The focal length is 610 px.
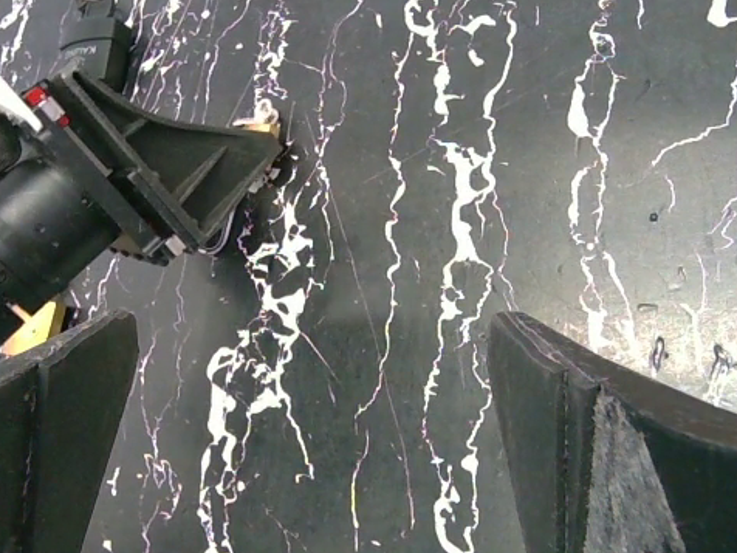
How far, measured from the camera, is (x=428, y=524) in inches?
10.67

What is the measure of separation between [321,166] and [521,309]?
0.14 m

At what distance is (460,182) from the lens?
0.990 ft

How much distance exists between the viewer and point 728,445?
64 mm

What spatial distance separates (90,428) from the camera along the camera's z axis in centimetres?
11.8

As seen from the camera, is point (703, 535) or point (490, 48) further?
point (490, 48)

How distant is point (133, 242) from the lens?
0.29 metres

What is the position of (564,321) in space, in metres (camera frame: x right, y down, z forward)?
(0.084, 0.019, 0.266)

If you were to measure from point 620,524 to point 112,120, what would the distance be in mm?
258

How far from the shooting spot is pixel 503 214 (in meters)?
0.29

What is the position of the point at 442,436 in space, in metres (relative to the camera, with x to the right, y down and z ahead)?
(0.033, 0.071, 0.277)

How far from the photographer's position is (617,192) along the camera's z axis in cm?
26.8

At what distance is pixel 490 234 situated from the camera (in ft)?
0.95

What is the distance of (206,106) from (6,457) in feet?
1.12

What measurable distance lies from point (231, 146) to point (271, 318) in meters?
0.09

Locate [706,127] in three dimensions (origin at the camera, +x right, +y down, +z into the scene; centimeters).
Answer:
(14.3, -6.3, 25.9)

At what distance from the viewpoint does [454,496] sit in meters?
0.27

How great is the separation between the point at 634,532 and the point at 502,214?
21.8cm

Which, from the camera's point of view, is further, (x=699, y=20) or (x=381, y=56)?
(x=381, y=56)

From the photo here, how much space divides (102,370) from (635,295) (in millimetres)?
212

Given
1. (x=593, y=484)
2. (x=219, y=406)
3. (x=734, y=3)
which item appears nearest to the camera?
(x=593, y=484)

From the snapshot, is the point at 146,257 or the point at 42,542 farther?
the point at 146,257

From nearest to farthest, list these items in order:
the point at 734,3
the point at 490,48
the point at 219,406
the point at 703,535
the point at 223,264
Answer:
the point at 703,535, the point at 734,3, the point at 490,48, the point at 219,406, the point at 223,264
